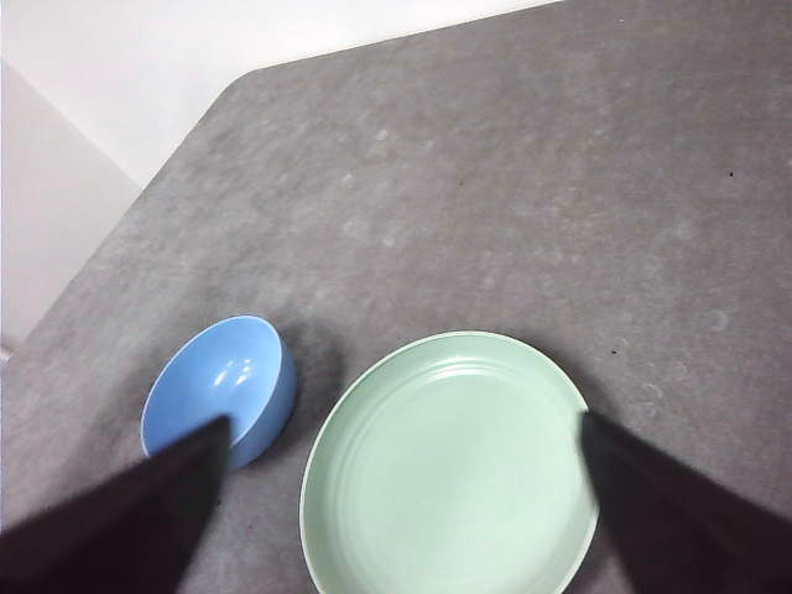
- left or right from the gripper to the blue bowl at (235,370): Left
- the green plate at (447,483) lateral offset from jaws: Right: 1.0 in
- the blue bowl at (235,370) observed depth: 19.7 in
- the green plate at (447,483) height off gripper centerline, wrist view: Down: 6.7 in
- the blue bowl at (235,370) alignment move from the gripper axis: Left: 6.0 in, down: 6.8 in
